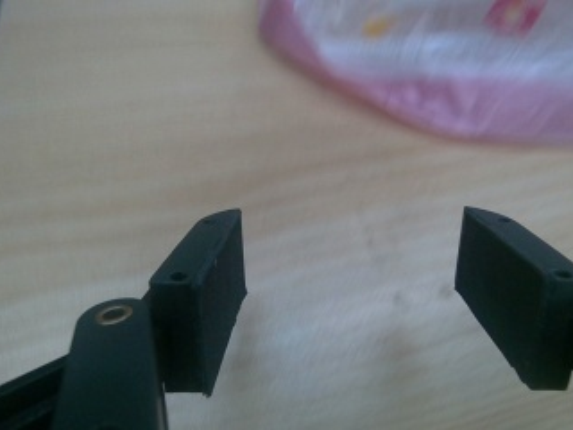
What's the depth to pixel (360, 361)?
12.1 cm.
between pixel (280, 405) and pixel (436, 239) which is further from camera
Pixel (436, 239).
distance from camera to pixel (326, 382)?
11.8 cm.
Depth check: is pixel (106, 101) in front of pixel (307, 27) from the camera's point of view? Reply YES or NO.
YES.
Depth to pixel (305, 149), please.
16.1 cm.
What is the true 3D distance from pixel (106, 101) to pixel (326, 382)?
14.6 cm.
